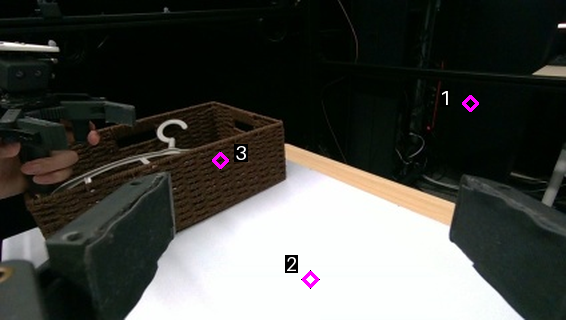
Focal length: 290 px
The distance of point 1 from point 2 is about 150.0 cm.
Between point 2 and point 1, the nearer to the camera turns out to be point 2.
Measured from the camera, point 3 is 47.0 cm away.
